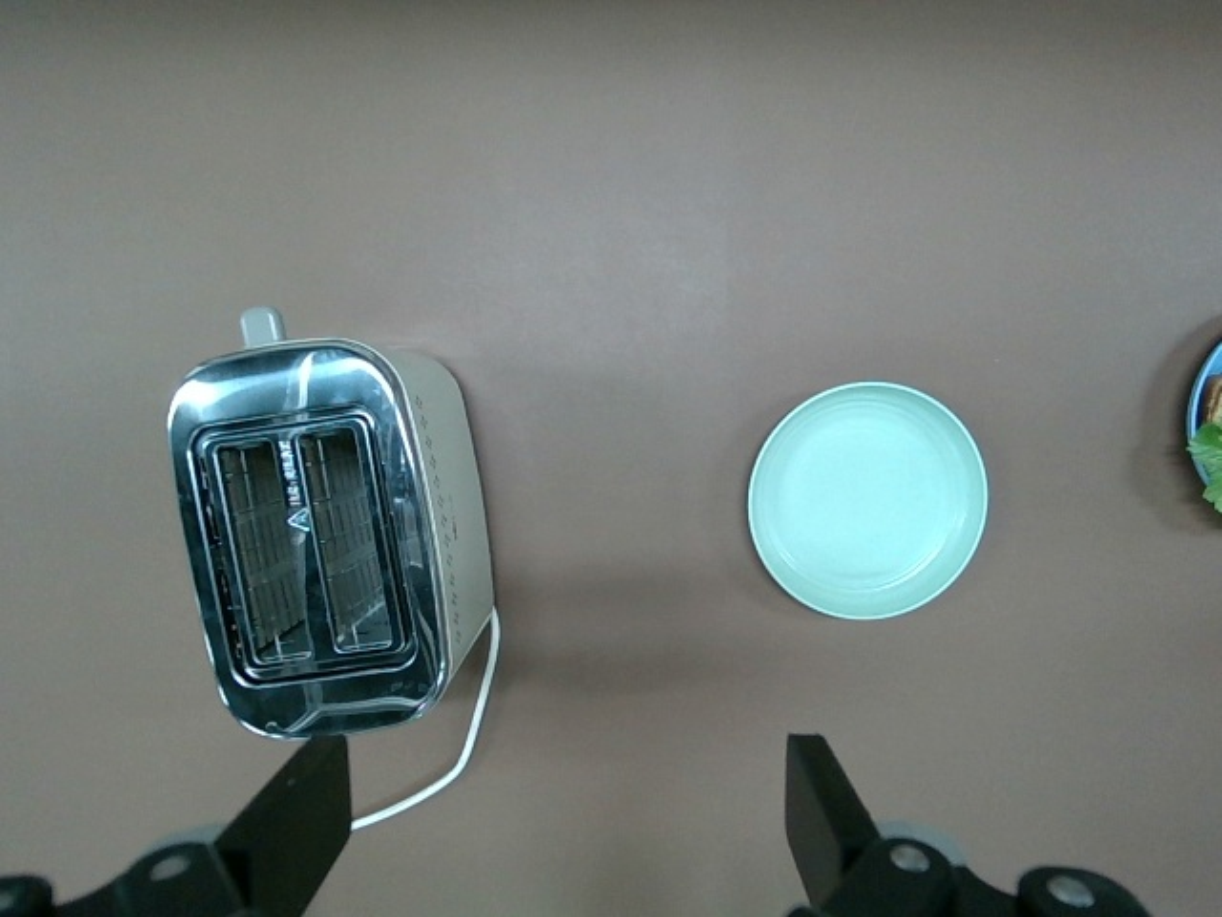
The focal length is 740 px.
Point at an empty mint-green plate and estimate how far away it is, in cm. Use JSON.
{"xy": [869, 501], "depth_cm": 62.8}
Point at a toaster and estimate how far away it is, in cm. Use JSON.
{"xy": [325, 539], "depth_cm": 46.7}
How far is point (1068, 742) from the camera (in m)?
0.655
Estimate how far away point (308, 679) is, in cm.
46.1
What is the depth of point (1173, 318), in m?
0.614
